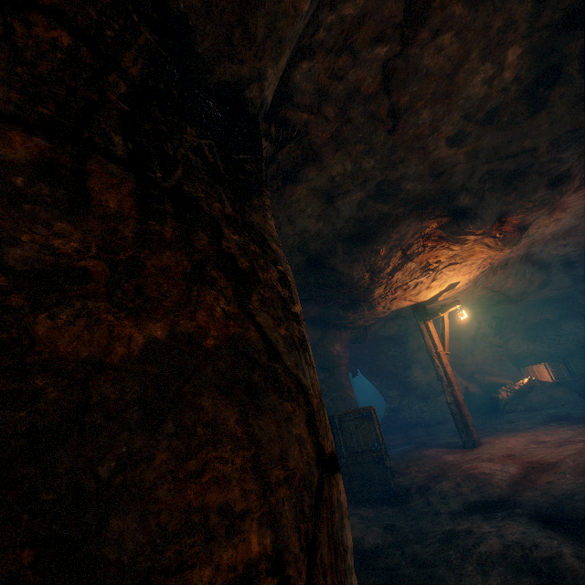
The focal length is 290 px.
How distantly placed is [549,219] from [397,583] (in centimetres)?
872

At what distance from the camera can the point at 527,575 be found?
2.90m

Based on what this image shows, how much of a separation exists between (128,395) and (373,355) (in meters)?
17.1

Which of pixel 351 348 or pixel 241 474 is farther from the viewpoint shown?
pixel 351 348

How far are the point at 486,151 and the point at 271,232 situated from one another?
4.47 m

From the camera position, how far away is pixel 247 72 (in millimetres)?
2354

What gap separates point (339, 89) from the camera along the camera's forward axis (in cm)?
334

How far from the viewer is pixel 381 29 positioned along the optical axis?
2.88 metres

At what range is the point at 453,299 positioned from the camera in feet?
36.9

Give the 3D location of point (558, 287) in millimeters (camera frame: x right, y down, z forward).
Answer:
(12554, -237, 13781)

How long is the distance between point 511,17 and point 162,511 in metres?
4.98

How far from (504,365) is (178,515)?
2255cm

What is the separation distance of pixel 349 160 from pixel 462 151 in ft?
6.25

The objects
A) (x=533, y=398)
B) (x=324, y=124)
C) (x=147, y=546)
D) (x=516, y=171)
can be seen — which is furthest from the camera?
(x=533, y=398)

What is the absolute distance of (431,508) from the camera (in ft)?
16.4

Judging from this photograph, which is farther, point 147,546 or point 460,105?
point 460,105

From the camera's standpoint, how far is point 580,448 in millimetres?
6203

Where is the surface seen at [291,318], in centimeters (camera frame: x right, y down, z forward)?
(-1, 15, 173)

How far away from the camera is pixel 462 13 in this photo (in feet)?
9.63

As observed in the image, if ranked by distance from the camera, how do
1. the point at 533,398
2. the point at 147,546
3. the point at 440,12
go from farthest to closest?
the point at 533,398, the point at 440,12, the point at 147,546

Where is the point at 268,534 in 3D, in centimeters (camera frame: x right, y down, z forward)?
(-8, 84, 102)

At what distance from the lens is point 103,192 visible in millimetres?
1337

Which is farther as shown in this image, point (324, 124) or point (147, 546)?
point (324, 124)
